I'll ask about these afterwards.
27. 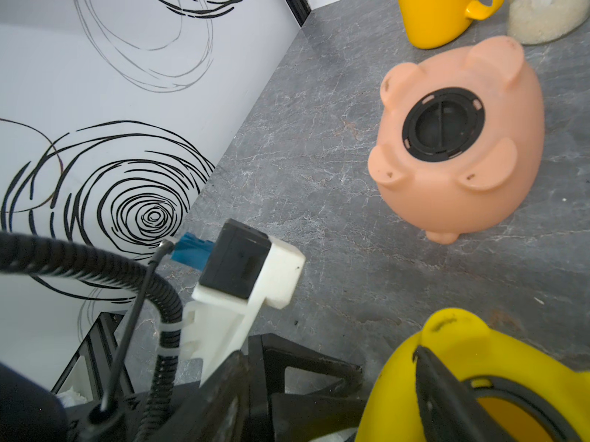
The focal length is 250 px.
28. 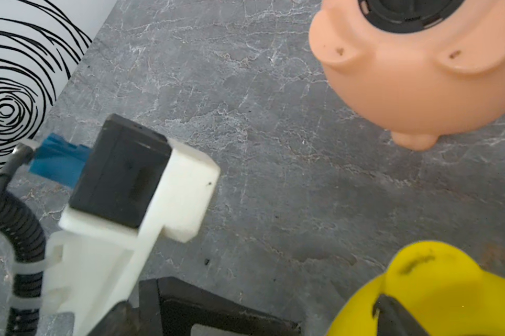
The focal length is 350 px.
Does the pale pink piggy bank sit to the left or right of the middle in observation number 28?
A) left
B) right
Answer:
B
